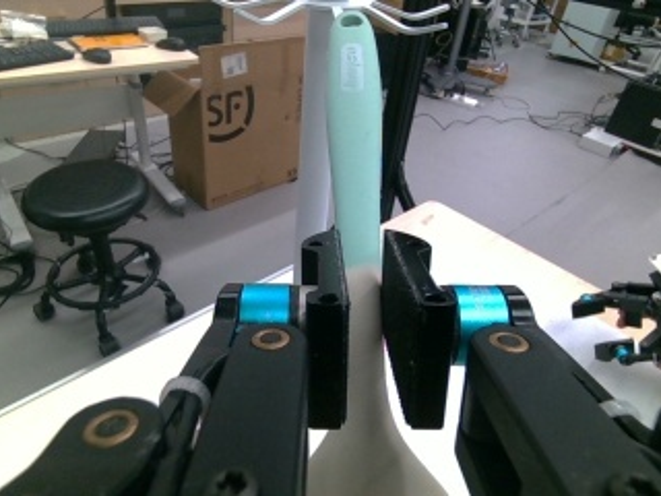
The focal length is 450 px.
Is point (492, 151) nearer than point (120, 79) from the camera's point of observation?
No

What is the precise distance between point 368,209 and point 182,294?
4.955 feet

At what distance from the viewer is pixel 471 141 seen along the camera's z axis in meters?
2.94

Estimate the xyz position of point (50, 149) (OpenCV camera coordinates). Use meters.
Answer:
(-1.422, -0.498, 2.226)

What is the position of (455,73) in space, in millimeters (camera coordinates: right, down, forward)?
(1062, -1486, 3838)

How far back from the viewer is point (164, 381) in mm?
511

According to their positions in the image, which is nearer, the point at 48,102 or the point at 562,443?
the point at 562,443

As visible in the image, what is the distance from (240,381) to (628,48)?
6072 mm

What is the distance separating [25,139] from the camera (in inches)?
88.36

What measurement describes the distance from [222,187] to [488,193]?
1394 mm

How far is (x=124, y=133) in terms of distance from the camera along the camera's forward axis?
233.5 cm

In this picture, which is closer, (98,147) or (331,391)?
(331,391)

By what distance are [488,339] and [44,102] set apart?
2.05 meters

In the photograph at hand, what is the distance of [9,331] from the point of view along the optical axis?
1.31 meters

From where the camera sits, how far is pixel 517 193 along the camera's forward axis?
243.6cm

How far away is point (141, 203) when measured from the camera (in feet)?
3.91

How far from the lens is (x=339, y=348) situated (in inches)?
3.07

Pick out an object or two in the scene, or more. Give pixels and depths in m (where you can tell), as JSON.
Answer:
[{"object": "stand", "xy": [315, 187]}, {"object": "spatula", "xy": [356, 156], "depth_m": 0.118}]
